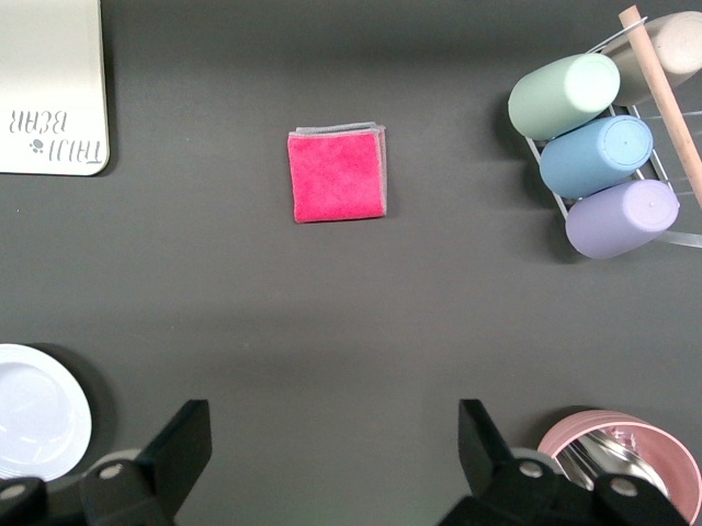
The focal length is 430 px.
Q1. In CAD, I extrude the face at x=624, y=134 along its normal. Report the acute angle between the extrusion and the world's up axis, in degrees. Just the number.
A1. 7

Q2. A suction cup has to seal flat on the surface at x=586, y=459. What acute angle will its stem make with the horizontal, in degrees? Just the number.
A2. 66

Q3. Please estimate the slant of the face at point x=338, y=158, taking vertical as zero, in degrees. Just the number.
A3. 89

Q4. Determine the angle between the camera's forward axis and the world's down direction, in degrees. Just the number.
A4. 10

